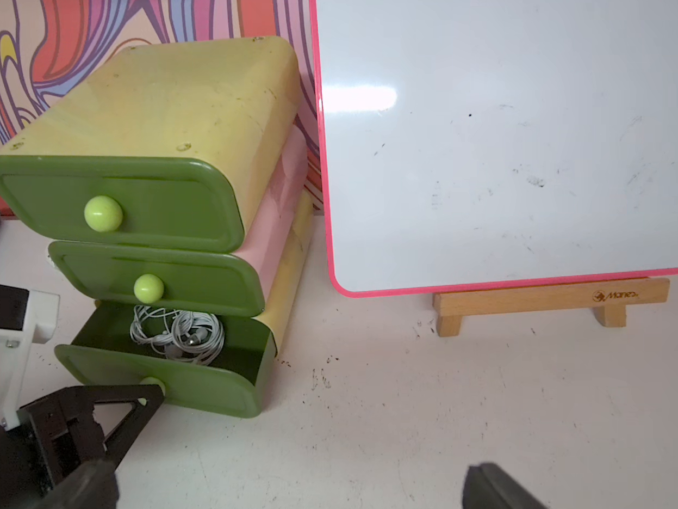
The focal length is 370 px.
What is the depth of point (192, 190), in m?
0.232
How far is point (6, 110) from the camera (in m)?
0.534
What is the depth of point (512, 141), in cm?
31.5
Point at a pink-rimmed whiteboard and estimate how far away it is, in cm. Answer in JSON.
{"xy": [540, 90], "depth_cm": 30.2}
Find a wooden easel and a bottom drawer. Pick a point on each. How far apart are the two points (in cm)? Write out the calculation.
Wooden easel: at (602, 296), depth ~ 32.6 cm
Bottom drawer: at (221, 387), depth ~ 30.7 cm
Gap across the image ~ 34.4 cm
Depth gap = 32.6 - 30.7 = 1.9 cm
Distance = sqrt(gap across the image**2 + depth gap**2) = sqrt(34.4**2 + 1.9**2) = 34.5 cm
